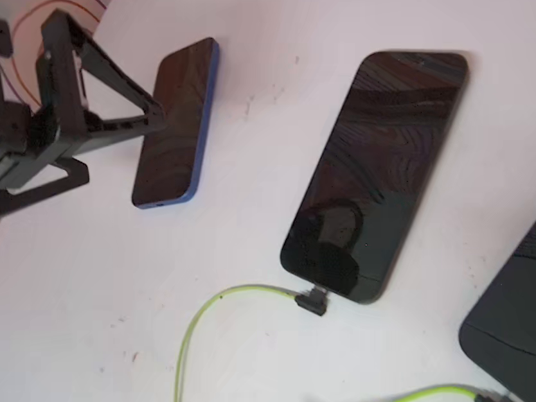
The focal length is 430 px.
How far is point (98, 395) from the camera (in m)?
0.330
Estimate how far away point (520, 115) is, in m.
0.232
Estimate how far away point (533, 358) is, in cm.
19.0
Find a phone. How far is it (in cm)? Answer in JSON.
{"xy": [360, 201], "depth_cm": 25.9}
